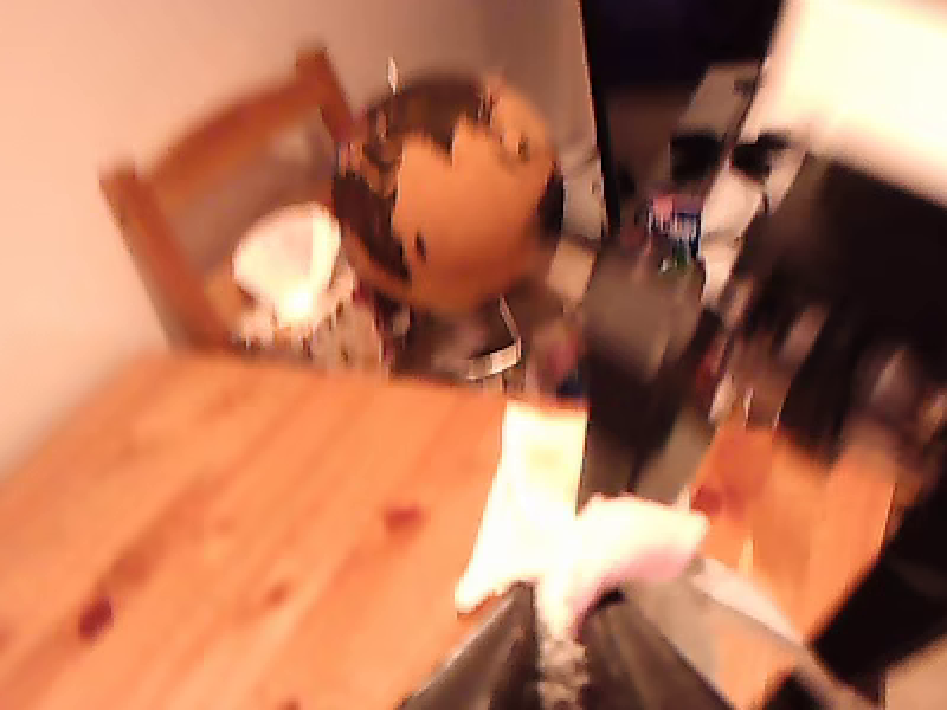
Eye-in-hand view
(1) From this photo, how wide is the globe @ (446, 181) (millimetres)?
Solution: My estimate is 232 millimeters.
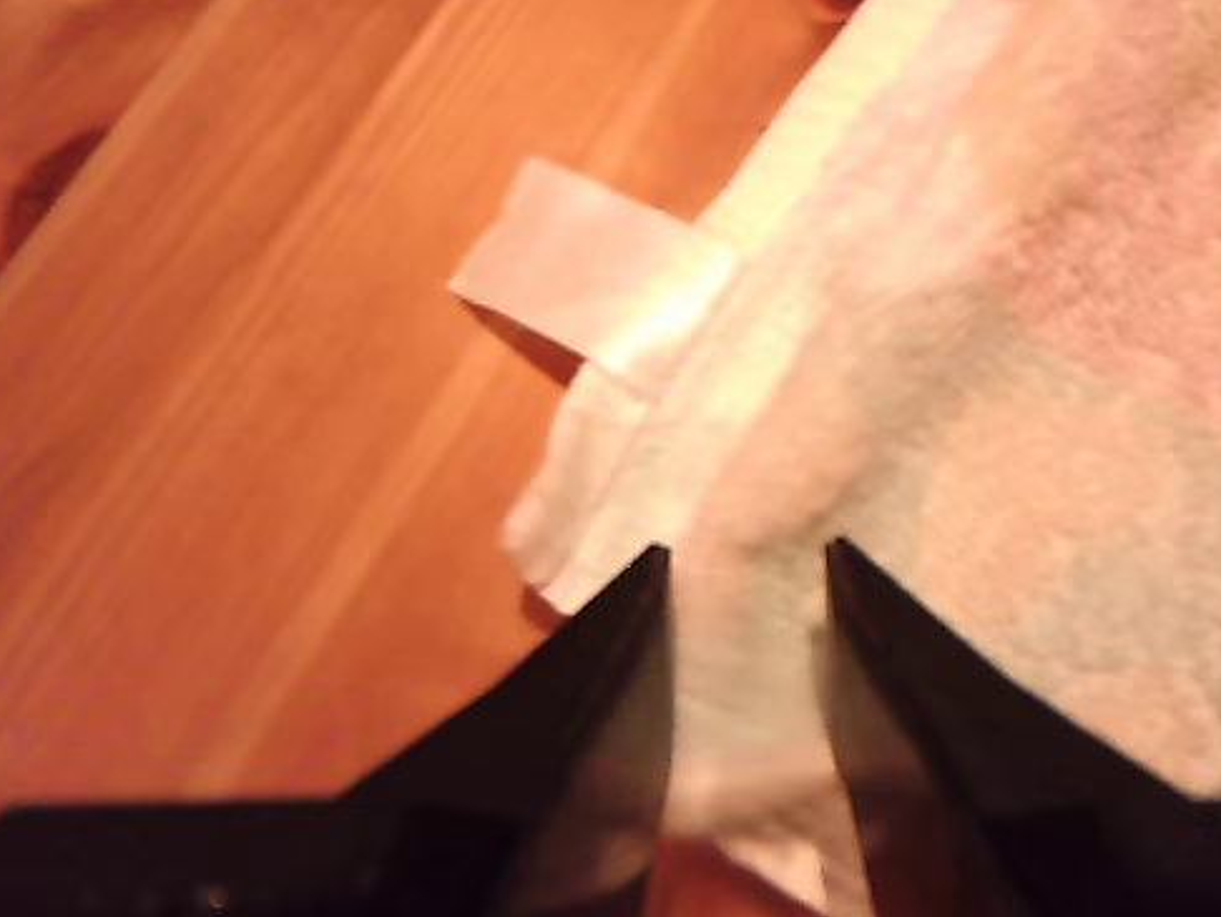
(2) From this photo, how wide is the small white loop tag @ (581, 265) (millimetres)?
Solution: My estimate is 28 millimeters.
